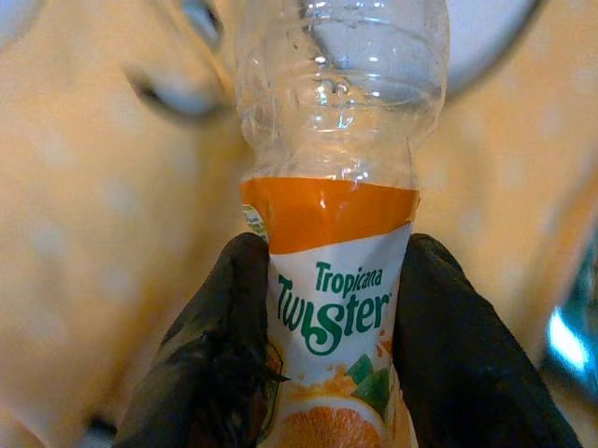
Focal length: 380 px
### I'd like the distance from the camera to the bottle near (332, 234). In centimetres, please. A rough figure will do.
7 centimetres

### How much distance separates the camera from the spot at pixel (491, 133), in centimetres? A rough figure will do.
16 centimetres

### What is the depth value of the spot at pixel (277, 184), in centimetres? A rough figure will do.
8 centimetres

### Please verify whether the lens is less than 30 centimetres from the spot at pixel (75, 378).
yes

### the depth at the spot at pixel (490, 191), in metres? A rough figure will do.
0.15 metres

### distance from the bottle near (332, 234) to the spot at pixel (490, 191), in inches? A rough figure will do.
4 inches

